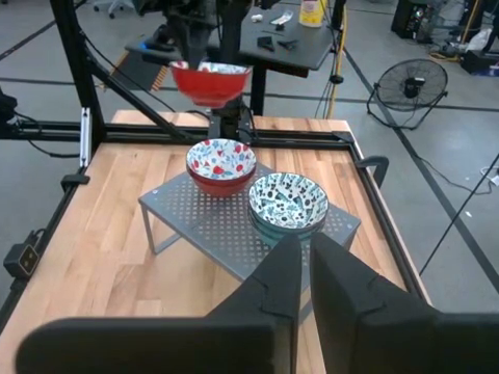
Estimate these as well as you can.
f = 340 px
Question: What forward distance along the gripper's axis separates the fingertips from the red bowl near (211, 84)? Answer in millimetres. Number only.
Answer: 412

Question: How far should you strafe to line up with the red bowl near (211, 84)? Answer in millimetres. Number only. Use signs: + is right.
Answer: -103

